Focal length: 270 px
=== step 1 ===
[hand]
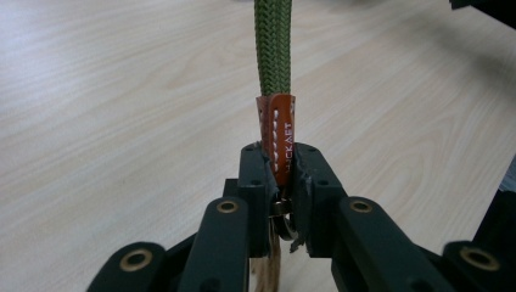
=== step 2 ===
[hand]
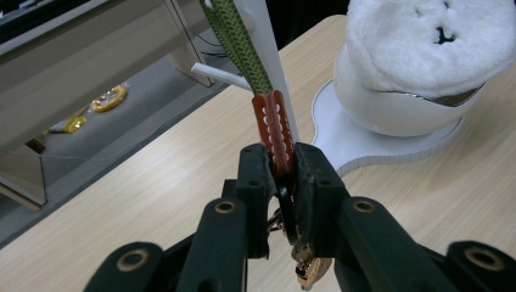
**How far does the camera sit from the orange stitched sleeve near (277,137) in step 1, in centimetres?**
Around 9.3 centimeters.

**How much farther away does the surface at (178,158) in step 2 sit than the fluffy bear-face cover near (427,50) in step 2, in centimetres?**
Roughly 15.8 centimeters farther from the camera.

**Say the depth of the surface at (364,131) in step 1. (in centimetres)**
It's 23.3 centimeters away.

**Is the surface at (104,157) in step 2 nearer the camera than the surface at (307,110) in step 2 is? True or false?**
false

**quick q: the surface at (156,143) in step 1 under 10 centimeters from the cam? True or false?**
false

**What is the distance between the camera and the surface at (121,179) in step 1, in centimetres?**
About 16.8 centimeters.

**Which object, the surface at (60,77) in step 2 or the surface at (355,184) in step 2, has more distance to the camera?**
My answer is the surface at (60,77) in step 2.

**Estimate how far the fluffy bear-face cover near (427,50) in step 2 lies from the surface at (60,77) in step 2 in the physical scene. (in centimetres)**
Around 119.9 centimeters, point to point.

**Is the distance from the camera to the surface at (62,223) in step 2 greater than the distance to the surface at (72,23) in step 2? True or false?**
false

